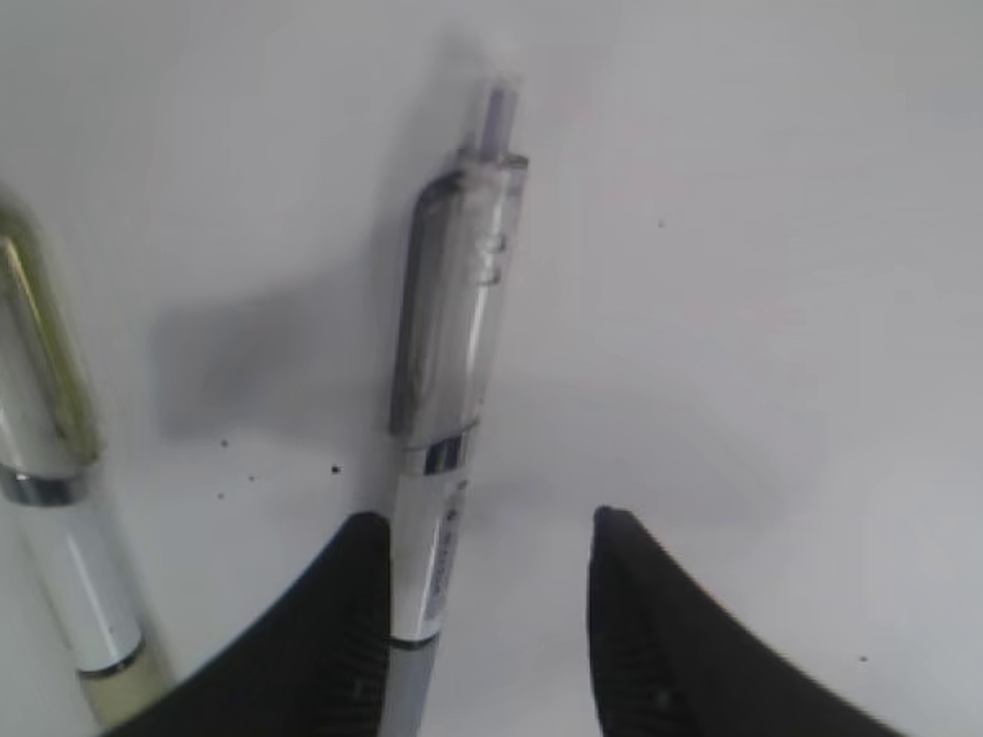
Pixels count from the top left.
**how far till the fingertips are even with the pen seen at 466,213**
Around 1.7 centimetres

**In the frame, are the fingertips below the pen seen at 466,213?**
Yep

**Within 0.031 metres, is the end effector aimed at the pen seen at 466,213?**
Nope

